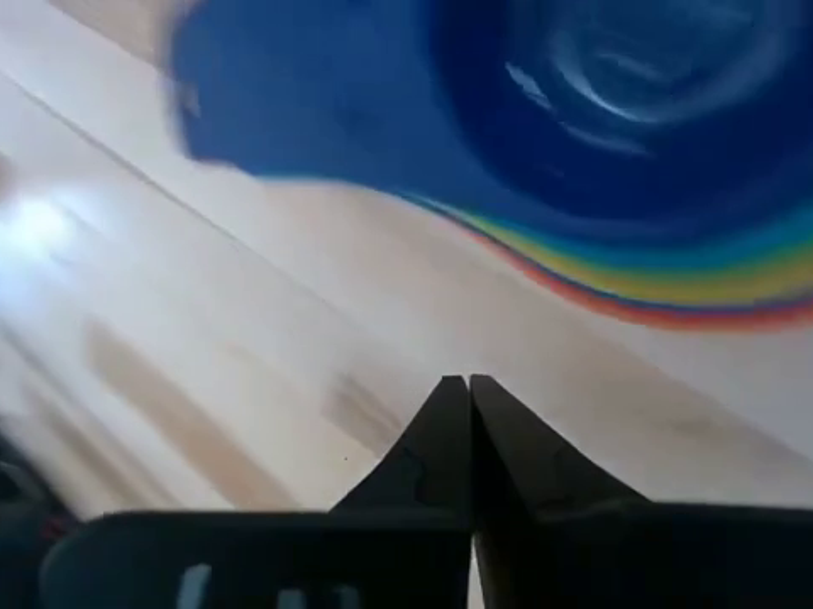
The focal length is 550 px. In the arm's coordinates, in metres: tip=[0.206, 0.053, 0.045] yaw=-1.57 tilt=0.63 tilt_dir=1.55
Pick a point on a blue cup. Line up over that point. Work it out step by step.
Blue cup: at (571, 102)
Spot straight below the gripper: (560, 326)
Gap right in the image ≈ -0.002 m
Gap up in the image ≈ 0.057 m
Image right, in the arm's axes = (cos(yaw), sin(yaw)) = (cos(-1.57), sin(-1.57)) = (0.001, -1.000)
Image up, in the arm's axes = (-sin(yaw), cos(yaw)) = (1.000, 0.001)
Move = gap right × image right + gap up × image up = -0.002 × (0.001, -1.000) + 0.057 × (1.000, 0.001) = (0.057, 0.002) m
New position = tip + move = (0.206, 0.053) + (0.057, 0.002) = (0.263, 0.055) m
Distance to move = √(0.057² + 0.002²) = 0.057 m
Lined up before the move (within 0.02 m)? 0.057 ≥ 0.02, so no
